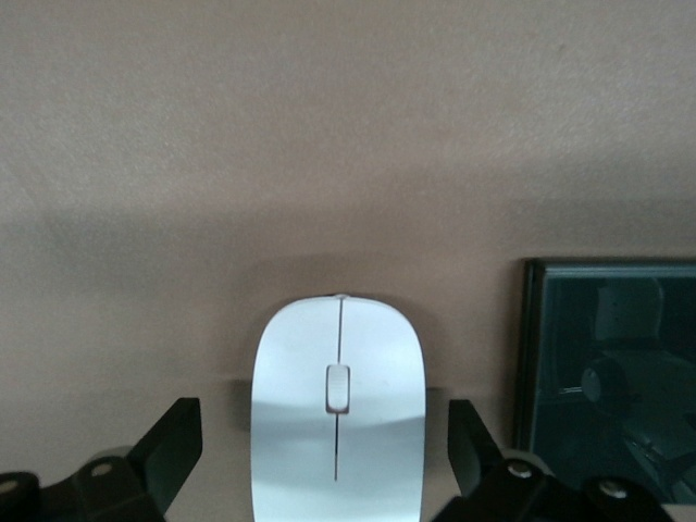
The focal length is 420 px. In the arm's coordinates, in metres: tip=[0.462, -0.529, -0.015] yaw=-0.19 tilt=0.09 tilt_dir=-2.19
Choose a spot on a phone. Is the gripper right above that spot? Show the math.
Phone: at (608, 370)
Going straight down, the gripper lands at: (324, 425)
Offset right in the image ≈ 0.095 m
Offset up in the image ≈ 0.030 m
Image right, in the arm's axes = (cos(yaw), sin(yaw)) = (cos(-0.19), sin(-0.19)) = (0.982, -0.189)
Image up, in the arm's axes = (-sin(yaw), cos(yaw)) = (0.189, 0.982)
Move = offset right × image right + offset up × image up = 0.095 × (0.982, -0.189) + 0.030 × (0.189, 0.982) = (0.099, 0.012) m
Target = tip + move = (0.462, -0.529) + (0.099, 0.012) = (0.561, -0.517) m
Length of the move = √(0.099² + 0.012²) = 0.100 m
Lined up (within 0.02 m)? 0.100 ≥ 0.02, so no
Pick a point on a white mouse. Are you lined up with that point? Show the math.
White mouse: at (337, 381)
Going straight down, the gripper lands at: (324, 425)
Offset right in the image ≈ 0.007 m
Offset up in the image ≈ 0.031 m
Image right, in the arm's axes = (cos(yaw), sin(yaw)) = (cos(-0.19), sin(-0.19)) = (0.982, -0.189)
Image up, in the arm's axes = (-sin(yaw), cos(yaw)) = (0.189, 0.982)
Move = offset right × image right + offset up × image up = 0.007 × (0.982, -0.189) + 0.031 × (0.189, 0.982) = (0.013, 0.029) m
Target = tip + move = (0.462, -0.529) + (0.013, 0.029) = (0.475, -0.500) m
Length of the move = √(0.013² + 0.029²) = 0.032 m
Lined up (within 0.02 m)? 0.032 ≥ 0.02, so no
